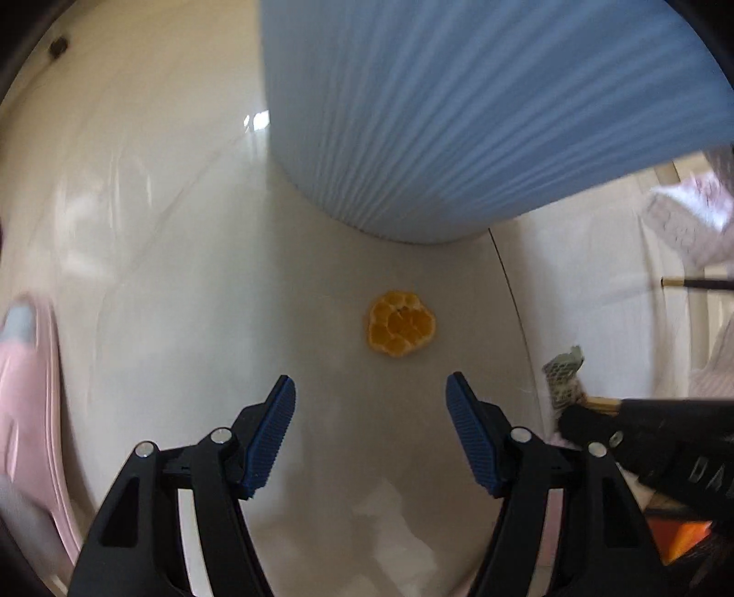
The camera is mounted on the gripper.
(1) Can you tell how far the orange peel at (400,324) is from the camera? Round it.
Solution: 18 centimetres.
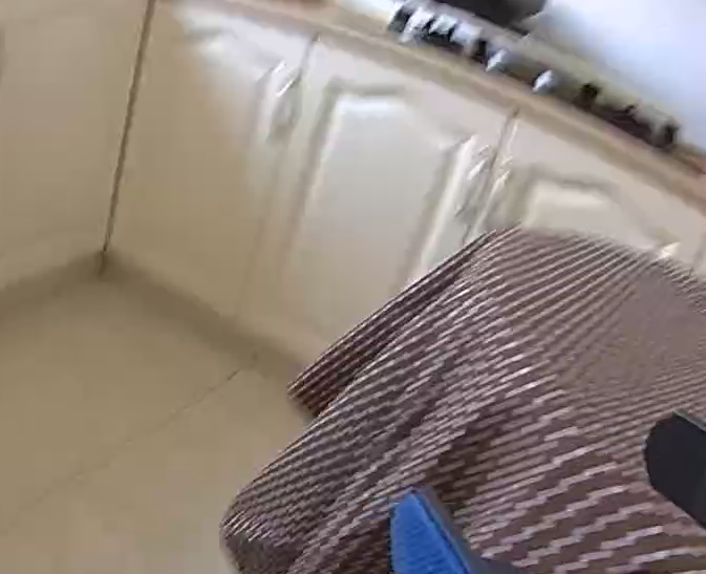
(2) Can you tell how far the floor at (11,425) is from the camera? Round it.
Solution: 104 centimetres.
